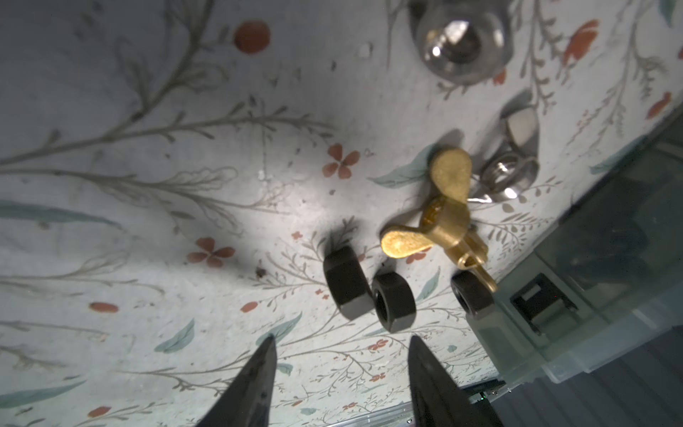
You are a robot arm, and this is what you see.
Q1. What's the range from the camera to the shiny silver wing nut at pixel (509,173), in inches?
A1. around 3.5 inches

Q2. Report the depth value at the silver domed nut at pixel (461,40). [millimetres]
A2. around 55 millimetres

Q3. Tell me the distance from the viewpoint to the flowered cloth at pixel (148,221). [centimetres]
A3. around 7.1 centimetres

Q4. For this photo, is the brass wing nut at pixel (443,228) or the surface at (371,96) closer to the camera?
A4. the surface at (371,96)

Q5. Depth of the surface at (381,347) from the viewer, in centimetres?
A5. around 18.8 centimetres

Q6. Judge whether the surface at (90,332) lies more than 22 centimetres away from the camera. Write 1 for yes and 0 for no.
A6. 0

